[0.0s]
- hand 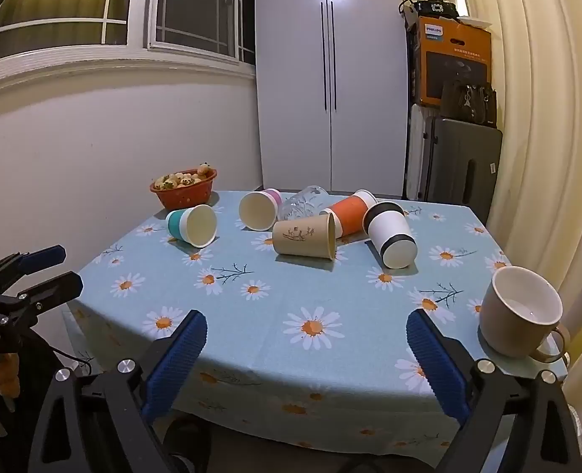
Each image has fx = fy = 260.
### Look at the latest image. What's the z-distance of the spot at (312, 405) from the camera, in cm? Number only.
22.8

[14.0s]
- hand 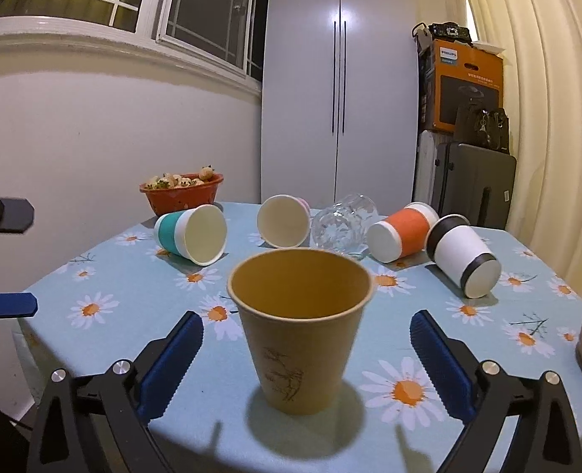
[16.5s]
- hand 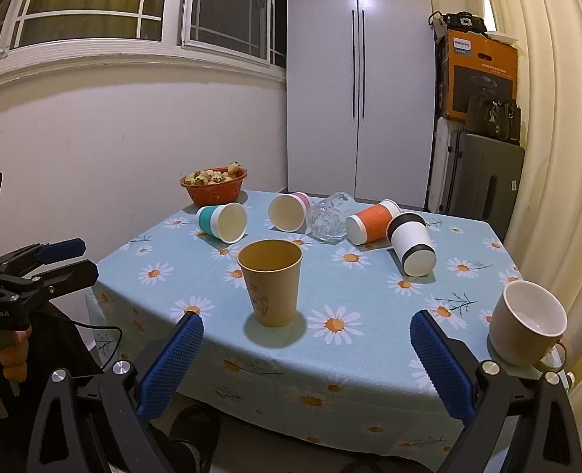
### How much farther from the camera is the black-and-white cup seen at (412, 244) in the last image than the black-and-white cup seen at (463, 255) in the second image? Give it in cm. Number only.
11.8

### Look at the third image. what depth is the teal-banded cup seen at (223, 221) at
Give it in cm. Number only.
45.4

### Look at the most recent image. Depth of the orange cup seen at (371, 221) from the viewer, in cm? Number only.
43.6

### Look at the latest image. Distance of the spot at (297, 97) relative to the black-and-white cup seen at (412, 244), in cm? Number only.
162.0

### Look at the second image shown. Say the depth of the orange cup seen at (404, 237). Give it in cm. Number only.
30.2

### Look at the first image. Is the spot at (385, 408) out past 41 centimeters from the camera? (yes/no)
No.

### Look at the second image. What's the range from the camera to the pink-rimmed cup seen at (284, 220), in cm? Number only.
36.0

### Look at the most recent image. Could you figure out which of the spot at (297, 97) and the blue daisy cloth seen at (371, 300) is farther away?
spot at (297, 97)

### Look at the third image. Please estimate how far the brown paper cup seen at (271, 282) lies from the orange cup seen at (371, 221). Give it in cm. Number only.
25.1

